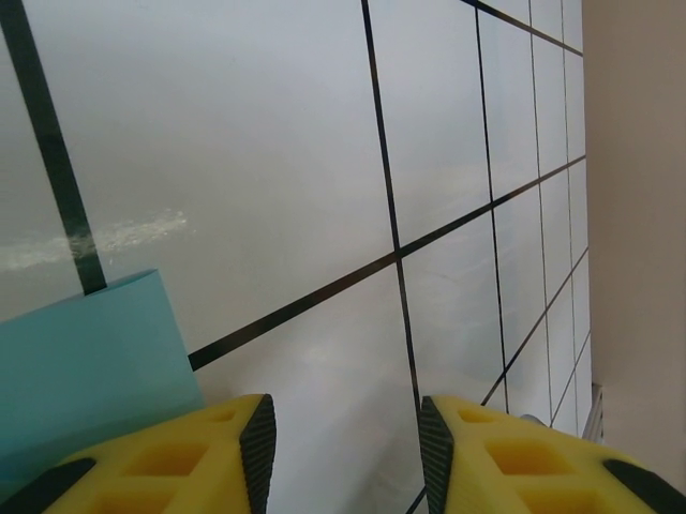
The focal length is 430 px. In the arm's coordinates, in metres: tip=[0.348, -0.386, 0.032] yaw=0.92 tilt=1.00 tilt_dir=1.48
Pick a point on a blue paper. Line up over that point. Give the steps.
Blue paper: pixel (97, 369)
Where the gripper would land: (272, 393)
Error right in the picture ≈ -0.043 m
Error up in the picture ≈ 0.015 m
Picture right, in the arm's axes = (cos(yaw), sin(yaw)) = (cos(0.92), sin(0.92)) = (0.606, 0.796)
Picture up, in the arm's axes = (-sin(yaw), cos(yaw)) = (-0.796, 0.606)
Move = error right × picture right + error up × picture up = -0.043 × (0.606, 0.796) + 0.015 × (-0.796, 0.606) = (-0.038, -0.025) m
New position = tip + move = (0.348, -0.386) + (-0.038, -0.025) = (0.310, -0.411) m
Length of the move = √((-0.038)² + (-0.025)²) = 0.045 m
Lined up to begin with (within 0.02 m)? 0.045 ≥ 0.02, so no
